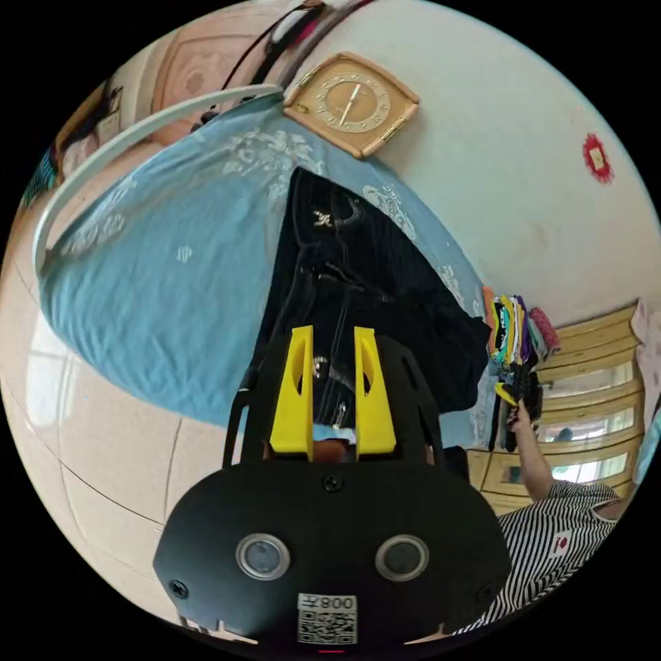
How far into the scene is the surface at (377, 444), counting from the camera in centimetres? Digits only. 6.3
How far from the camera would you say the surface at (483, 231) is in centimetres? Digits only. 78.4
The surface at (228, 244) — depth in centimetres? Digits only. 27.7
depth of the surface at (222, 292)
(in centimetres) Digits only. 26.3
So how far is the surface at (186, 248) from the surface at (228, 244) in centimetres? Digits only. 7.2
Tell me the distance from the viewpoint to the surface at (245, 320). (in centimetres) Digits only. 27.6
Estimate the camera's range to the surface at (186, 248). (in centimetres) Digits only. 23.7
